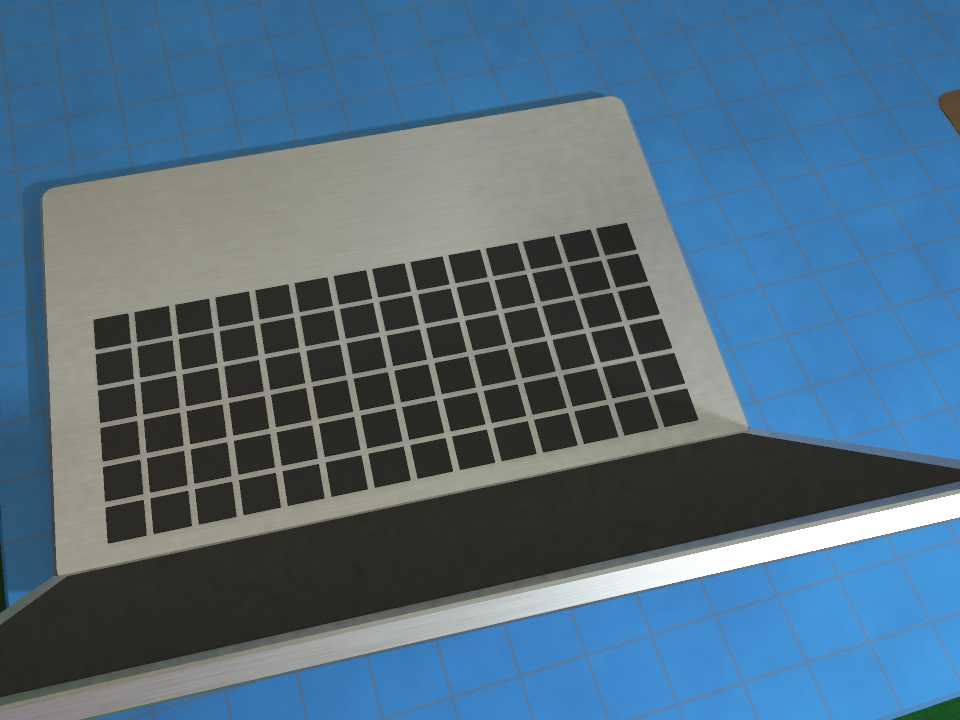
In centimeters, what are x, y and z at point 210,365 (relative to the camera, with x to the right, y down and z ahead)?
(-12.5, 0.3, 46.1)

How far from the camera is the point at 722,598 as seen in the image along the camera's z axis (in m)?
0.428

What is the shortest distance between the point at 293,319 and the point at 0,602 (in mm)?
538

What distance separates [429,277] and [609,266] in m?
0.089

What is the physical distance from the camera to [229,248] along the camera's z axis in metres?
0.491

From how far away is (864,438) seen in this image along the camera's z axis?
1.524ft

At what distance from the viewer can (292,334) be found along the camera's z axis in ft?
1.536

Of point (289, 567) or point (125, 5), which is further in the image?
point (125, 5)

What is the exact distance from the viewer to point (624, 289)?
1.592 feet

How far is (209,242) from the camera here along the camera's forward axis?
492 mm

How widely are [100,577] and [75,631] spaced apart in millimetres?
94

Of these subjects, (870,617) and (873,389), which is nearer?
(870,617)

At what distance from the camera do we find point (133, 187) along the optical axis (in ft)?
1.662

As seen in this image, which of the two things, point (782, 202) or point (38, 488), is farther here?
point (782, 202)

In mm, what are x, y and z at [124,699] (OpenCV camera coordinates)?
(-84, 80, 234)

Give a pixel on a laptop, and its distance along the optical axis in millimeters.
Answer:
(393,412), 451 millimeters

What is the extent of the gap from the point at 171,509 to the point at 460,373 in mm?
140

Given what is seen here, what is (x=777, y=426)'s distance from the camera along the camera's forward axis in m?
0.466
